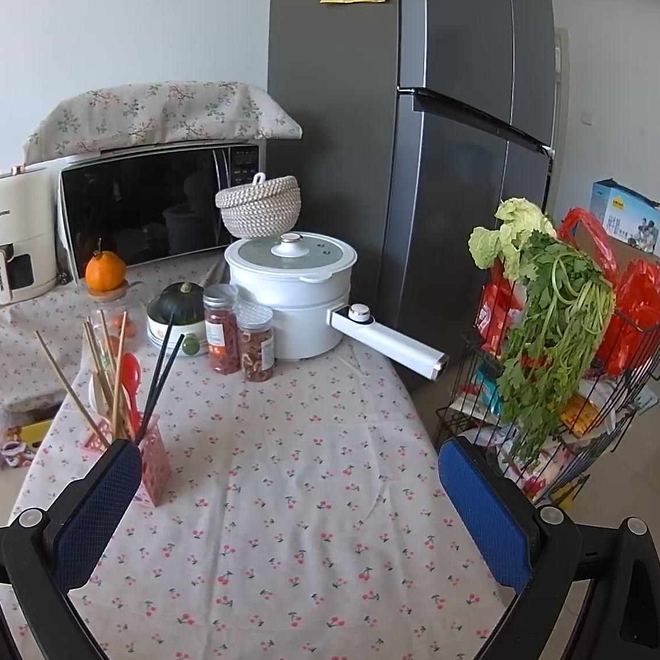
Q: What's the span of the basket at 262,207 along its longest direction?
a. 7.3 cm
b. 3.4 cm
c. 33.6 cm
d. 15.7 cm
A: d
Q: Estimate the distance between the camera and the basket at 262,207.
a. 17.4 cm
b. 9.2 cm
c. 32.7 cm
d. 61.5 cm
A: d
